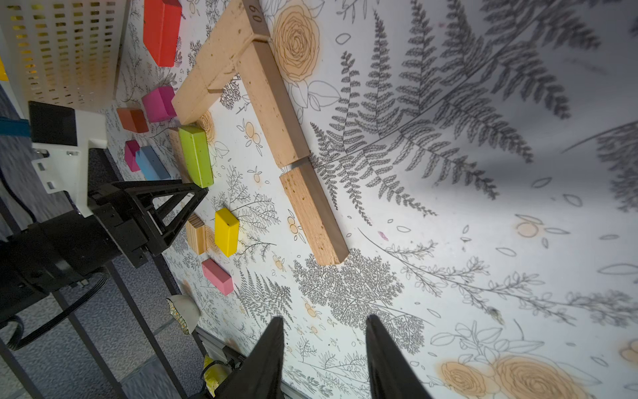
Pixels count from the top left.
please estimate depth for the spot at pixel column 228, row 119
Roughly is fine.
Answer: 213 mm
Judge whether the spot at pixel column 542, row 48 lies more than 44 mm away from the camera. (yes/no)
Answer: yes
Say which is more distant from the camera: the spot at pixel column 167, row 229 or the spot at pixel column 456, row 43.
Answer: the spot at pixel column 167, row 229
